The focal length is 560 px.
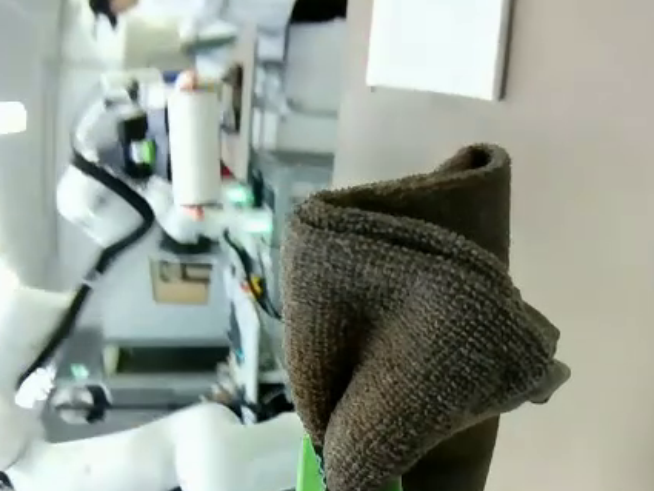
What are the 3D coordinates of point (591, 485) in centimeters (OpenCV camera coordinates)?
(17.0, 15.0, 30.7)

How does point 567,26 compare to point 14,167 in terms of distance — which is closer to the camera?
point 567,26

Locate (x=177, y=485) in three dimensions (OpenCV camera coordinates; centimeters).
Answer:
(-19.7, 31.1, 67.0)

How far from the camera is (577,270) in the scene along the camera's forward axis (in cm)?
34.0

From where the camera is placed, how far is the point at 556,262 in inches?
14.31

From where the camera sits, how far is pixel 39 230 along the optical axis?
4.800 meters

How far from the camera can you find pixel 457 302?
115mm

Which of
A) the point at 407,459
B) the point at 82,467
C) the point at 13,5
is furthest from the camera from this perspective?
the point at 13,5

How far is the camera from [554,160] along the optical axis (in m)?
0.368

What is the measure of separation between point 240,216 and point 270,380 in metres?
0.712

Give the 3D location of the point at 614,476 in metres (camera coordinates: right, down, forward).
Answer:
(0.176, 0.136, 0.289)

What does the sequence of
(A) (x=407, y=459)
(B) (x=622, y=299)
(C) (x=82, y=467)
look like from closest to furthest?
(A) (x=407, y=459)
(B) (x=622, y=299)
(C) (x=82, y=467)

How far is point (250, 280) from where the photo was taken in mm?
2361

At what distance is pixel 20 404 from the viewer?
686mm

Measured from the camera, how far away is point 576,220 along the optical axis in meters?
0.345

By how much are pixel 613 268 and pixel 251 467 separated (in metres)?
0.519

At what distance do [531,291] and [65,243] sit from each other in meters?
5.748

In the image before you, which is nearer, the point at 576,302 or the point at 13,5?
the point at 576,302

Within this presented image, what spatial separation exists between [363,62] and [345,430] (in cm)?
71.7

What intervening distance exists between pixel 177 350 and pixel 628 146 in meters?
5.641

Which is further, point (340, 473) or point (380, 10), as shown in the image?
point (380, 10)

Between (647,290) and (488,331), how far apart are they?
8.66 inches

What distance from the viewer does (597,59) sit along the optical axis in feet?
1.049
